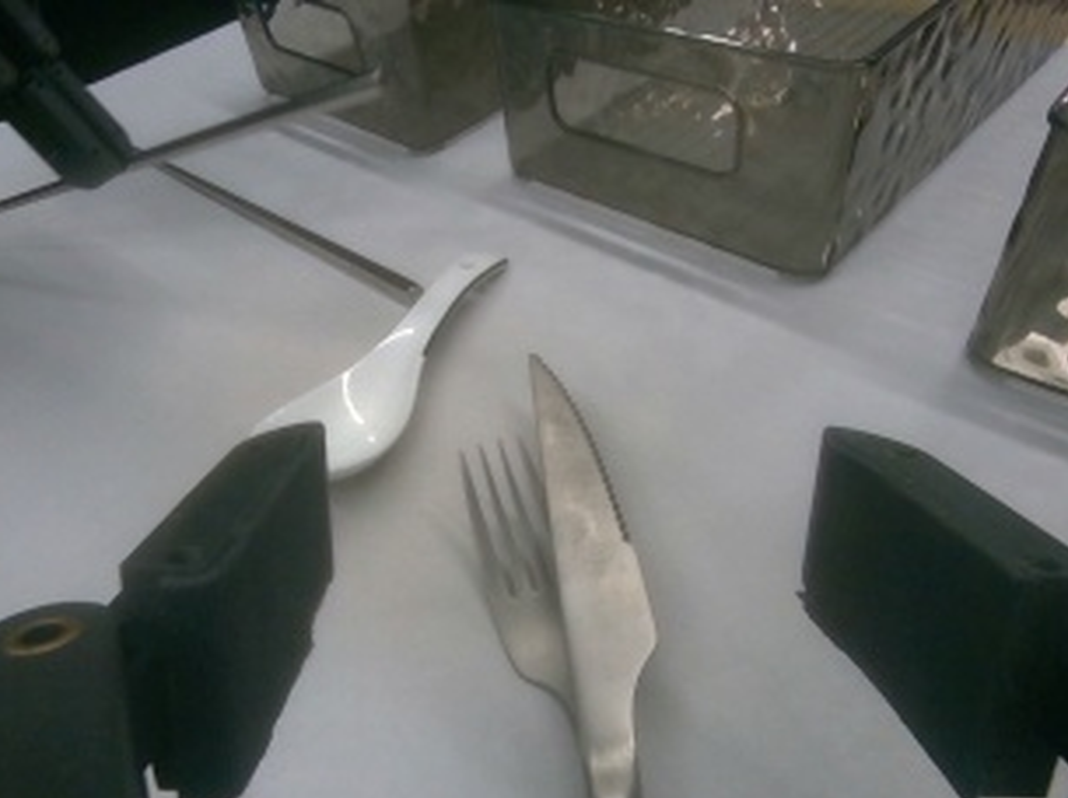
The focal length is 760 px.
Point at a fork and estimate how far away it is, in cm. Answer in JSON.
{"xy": [519, 544], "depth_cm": 20.9}
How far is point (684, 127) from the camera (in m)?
0.259
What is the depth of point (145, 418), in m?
0.265
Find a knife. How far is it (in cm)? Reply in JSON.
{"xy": [600, 586], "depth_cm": 17.9}
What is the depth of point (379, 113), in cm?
37.2
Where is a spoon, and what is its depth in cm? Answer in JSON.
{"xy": [358, 404], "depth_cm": 24.3}
